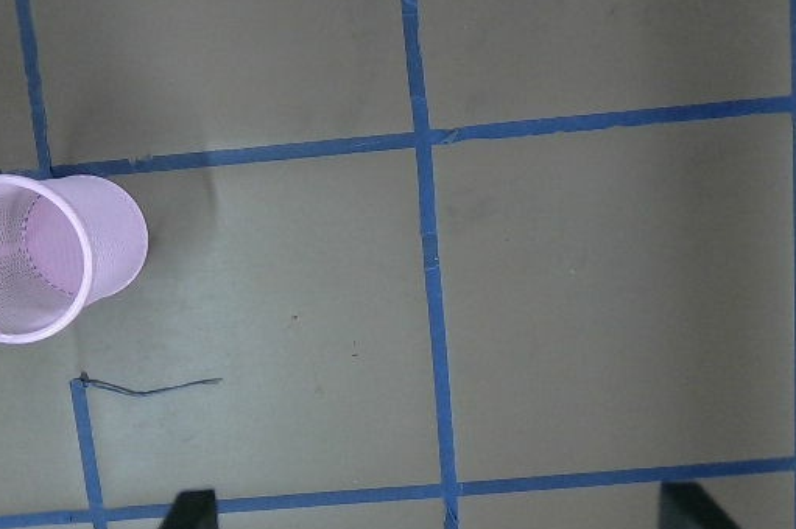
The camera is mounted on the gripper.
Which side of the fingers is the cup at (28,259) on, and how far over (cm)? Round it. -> 24 cm left
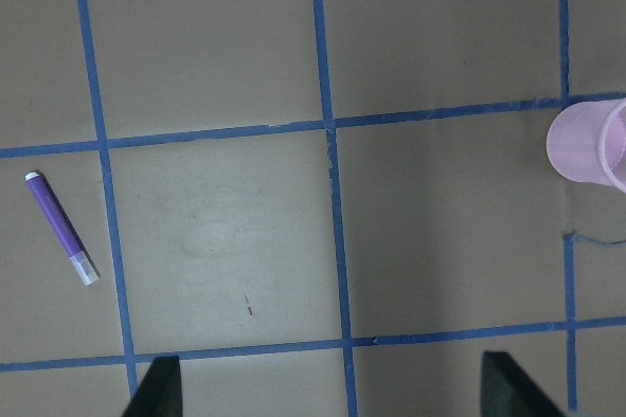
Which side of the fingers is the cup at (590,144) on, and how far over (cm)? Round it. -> 24 cm right
